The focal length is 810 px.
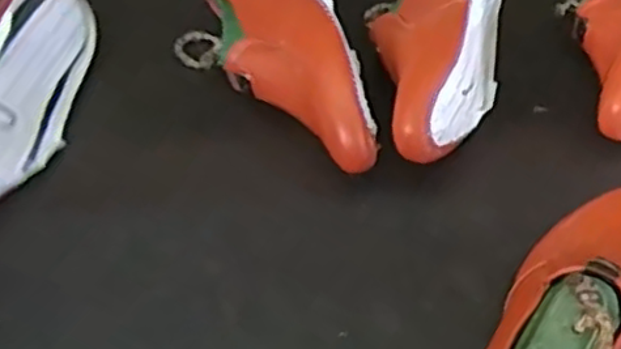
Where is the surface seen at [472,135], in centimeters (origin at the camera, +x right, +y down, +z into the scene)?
(13.9, -3.4, 68.5)

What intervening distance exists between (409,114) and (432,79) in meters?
0.033

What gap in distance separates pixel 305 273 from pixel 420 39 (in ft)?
0.713

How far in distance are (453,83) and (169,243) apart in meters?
0.253

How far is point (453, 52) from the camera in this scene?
0.643 meters

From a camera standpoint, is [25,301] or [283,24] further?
[283,24]

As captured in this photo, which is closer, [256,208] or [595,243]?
[595,243]

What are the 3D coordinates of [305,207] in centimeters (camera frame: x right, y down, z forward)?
(-0.3, 2.5, 63.1)

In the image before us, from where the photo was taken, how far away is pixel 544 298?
0.503 meters

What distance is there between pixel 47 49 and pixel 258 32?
0.173 meters

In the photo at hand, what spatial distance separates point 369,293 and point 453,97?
6.79 inches

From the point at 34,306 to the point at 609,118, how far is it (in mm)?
473

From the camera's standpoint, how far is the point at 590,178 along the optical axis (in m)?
0.660

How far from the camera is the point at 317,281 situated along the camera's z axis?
0.585 m

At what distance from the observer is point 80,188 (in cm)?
67.2

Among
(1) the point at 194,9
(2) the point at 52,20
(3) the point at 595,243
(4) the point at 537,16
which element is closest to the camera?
(3) the point at 595,243

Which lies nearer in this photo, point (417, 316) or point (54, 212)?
point (417, 316)

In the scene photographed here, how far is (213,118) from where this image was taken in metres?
0.712

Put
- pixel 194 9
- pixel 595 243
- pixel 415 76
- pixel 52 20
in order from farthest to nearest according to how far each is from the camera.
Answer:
pixel 194 9 > pixel 52 20 > pixel 415 76 > pixel 595 243

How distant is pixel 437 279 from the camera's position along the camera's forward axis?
0.595 meters

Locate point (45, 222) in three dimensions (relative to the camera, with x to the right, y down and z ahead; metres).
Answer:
(-0.198, 0.037, 0.632)

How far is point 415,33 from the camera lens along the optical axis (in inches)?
26.40

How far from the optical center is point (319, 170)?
25.67 inches
